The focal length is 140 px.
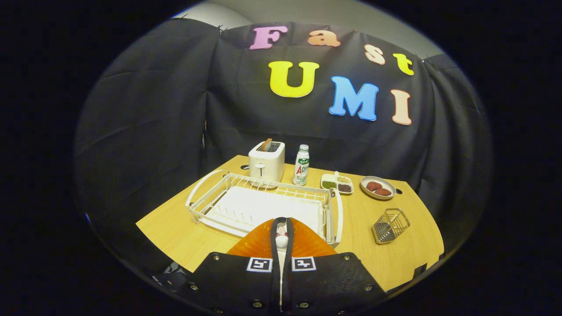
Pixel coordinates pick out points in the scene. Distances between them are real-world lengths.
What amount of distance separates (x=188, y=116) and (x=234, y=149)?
44.9cm

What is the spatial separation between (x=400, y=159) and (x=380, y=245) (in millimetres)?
814

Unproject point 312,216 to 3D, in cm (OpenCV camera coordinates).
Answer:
(9.0, 19.5, 42.8)

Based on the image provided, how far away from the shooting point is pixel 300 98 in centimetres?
82.3

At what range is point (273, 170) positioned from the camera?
21.19 inches

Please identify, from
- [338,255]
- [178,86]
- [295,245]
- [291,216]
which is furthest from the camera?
[178,86]

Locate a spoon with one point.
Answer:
(281, 240)

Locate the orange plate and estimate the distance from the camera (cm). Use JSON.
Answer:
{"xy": [258, 243], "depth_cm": 8.8}

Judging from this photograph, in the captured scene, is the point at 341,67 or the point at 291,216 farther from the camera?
the point at 341,67

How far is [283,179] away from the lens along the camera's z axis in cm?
65.7

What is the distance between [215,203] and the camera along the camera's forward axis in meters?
0.461

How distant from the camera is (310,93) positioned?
80.2cm

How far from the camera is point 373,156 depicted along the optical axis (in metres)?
0.856

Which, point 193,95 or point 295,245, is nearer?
point 295,245

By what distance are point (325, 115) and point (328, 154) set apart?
0.295 metres

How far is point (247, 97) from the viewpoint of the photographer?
0.859m

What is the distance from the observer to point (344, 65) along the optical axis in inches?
26.87

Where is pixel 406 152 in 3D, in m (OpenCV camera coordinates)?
(0.884, -0.097, 0.756)

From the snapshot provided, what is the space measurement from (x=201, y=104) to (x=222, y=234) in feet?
3.329
